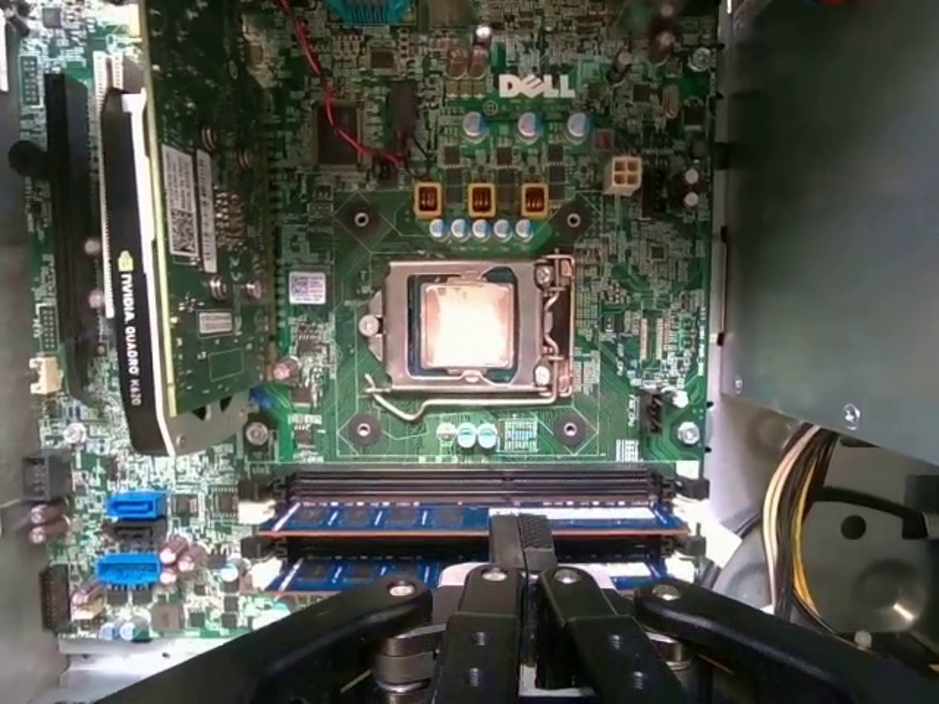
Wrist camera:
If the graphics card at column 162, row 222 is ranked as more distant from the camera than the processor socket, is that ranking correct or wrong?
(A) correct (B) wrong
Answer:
B
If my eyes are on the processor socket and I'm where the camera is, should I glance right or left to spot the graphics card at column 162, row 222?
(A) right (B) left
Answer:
B
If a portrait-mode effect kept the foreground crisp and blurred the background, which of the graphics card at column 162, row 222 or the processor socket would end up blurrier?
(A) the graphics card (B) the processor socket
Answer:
B
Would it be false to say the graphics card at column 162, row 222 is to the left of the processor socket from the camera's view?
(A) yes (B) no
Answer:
B
